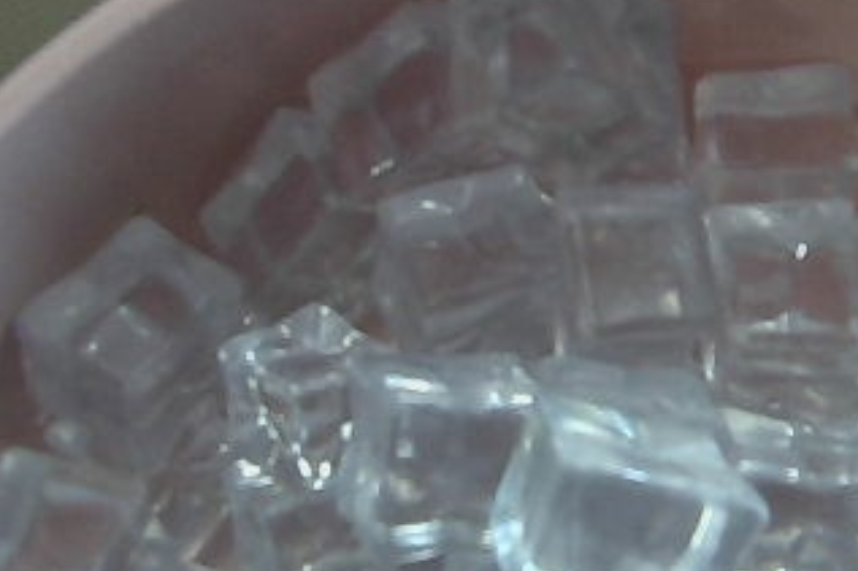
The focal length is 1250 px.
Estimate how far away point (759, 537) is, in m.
0.161
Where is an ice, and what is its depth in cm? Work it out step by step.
Location: (466, 277)
Edge pixels: (377, 261), (556, 261)
Apparent size = 556 − 377 = 179 px
Physical size ≈ 2.5 cm
Depth = focal length × physical size ÷ apparent size = 1250 × 2.5 ÷ 179 = 17.5 cm
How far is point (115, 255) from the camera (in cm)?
17.3
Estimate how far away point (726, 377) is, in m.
0.170
